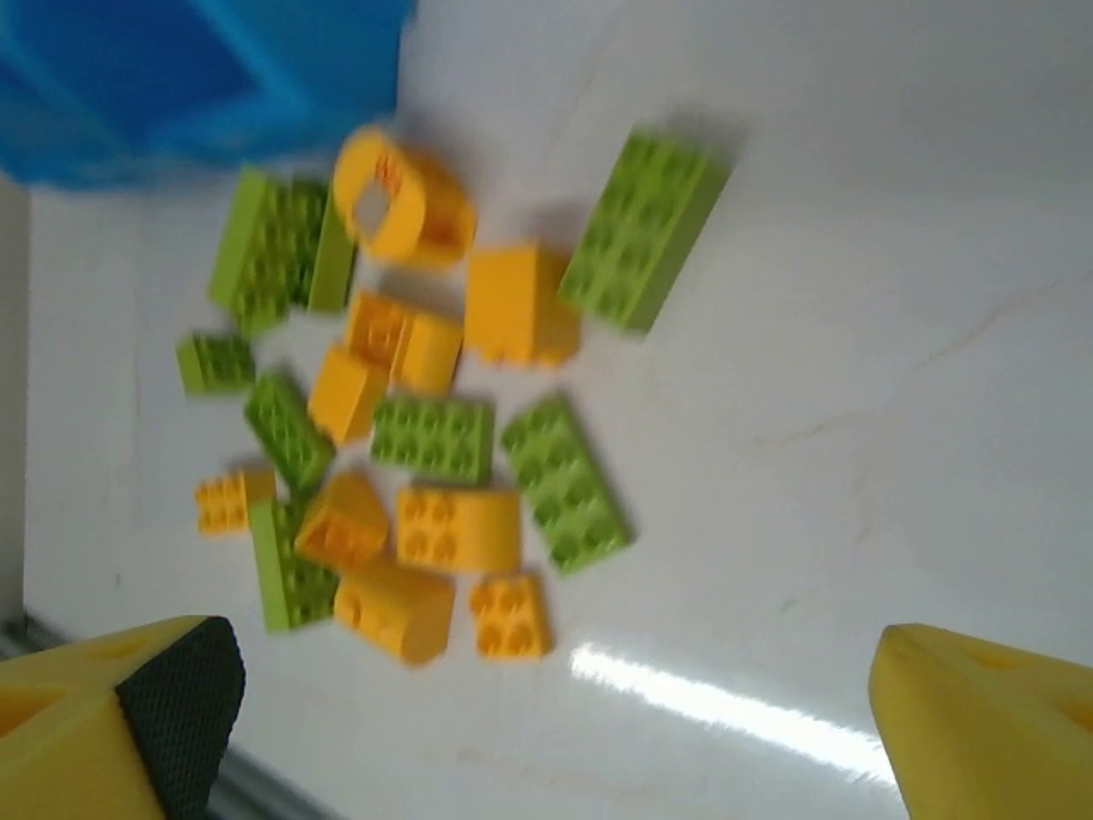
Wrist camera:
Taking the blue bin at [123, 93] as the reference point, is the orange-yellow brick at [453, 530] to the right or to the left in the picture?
right
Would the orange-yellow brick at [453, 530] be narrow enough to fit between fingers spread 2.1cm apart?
No.
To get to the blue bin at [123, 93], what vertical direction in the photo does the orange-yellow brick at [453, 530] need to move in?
up
